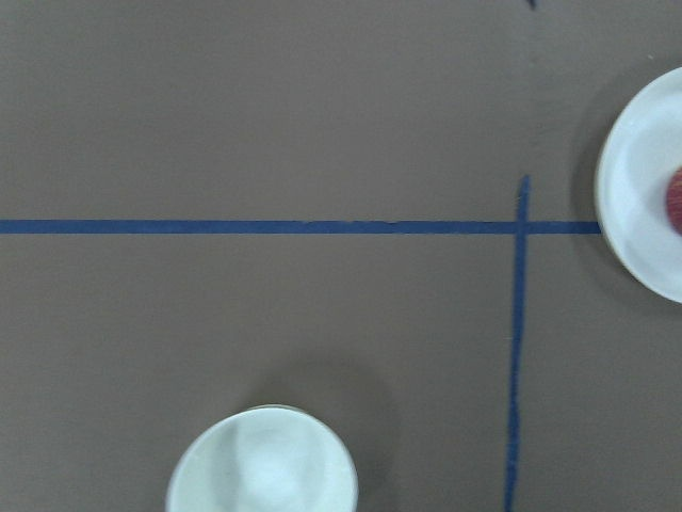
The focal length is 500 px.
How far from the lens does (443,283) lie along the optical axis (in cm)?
37.9

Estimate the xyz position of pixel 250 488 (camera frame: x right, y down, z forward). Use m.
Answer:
(-0.066, 0.168, 0.363)

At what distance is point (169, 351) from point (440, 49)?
30.3cm

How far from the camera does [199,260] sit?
36.4cm

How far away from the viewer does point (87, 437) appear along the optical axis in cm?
35.9

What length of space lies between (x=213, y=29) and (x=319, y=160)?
0.12m

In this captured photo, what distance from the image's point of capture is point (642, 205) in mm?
384

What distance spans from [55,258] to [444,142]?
11.73 inches

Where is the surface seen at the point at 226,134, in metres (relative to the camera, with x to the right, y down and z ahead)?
(-0.085, -0.091, 0.365)

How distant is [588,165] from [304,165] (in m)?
0.22

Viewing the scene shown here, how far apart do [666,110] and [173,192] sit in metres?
0.38

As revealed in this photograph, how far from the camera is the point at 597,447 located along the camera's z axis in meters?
0.39

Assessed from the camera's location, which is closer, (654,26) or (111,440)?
(111,440)

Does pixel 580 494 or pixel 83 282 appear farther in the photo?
pixel 580 494

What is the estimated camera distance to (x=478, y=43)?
379 millimetres

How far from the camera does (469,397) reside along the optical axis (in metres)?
0.38

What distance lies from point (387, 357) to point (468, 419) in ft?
0.26

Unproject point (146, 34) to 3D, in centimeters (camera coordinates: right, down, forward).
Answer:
(-14.1, -16.3, 35.9)

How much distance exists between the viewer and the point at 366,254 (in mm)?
374

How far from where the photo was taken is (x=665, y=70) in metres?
0.39
